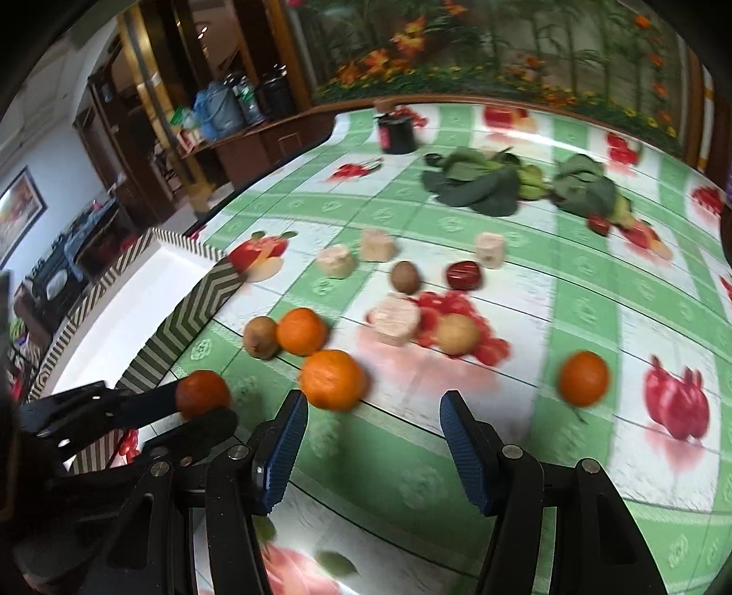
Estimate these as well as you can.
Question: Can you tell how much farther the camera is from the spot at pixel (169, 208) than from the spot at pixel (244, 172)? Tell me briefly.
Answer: 1.46 m.

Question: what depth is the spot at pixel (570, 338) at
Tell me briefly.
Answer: Its depth is about 0.15 m.

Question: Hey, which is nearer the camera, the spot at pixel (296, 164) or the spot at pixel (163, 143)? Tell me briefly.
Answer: The spot at pixel (296, 164), it seems.

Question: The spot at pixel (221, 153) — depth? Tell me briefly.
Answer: Roughly 1.24 m from the viewpoint.

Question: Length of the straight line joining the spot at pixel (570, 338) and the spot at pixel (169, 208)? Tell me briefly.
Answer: 4.10 m

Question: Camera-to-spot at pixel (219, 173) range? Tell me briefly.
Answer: Depth: 1.64 m.

